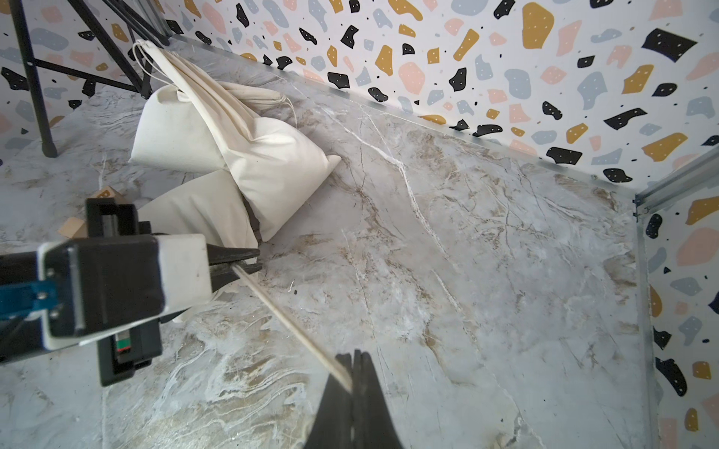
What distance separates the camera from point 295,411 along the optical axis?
317mm

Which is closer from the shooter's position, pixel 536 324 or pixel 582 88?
pixel 536 324

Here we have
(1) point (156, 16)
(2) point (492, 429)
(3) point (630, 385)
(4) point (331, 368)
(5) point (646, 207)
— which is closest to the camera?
(4) point (331, 368)

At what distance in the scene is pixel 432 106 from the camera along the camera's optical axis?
0.532 metres

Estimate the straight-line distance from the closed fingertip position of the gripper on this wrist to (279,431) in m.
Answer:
0.298

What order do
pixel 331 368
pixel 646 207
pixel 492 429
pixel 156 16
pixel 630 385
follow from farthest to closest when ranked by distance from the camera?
pixel 156 16 → pixel 646 207 → pixel 630 385 → pixel 492 429 → pixel 331 368

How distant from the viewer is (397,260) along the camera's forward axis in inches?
15.85

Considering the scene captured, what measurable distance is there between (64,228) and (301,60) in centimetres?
52.5

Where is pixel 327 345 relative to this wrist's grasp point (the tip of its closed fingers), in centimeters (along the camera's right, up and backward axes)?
(-3.7, -10.8, -25.4)

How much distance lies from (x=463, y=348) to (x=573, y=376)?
145 millimetres

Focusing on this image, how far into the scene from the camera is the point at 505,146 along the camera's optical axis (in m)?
0.510

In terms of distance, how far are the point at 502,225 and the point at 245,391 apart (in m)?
0.456

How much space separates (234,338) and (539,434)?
407 mm

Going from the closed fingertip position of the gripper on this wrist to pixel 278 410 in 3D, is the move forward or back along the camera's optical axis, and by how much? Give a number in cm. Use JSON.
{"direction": "forward", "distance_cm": 22.2}

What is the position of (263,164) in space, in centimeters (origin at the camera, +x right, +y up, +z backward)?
(-13.1, 8.0, -36.4)

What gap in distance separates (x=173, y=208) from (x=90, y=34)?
2.000ft

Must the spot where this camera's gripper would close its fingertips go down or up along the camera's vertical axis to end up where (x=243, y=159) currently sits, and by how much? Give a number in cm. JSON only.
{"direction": "up", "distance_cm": 13.4}

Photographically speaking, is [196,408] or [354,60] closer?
[196,408]

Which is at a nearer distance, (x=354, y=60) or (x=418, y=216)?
(x=418, y=216)

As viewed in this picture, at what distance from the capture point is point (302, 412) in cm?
31.6

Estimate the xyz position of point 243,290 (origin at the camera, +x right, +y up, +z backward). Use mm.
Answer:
(-167, -96, -380)

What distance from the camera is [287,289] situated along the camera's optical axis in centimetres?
38.2

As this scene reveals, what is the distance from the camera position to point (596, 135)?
1.414 ft

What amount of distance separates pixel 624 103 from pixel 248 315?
0.641 meters

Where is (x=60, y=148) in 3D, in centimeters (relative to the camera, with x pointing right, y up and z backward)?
(-58.2, 13.7, -49.7)

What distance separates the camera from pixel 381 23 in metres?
0.458

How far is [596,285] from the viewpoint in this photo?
0.388m
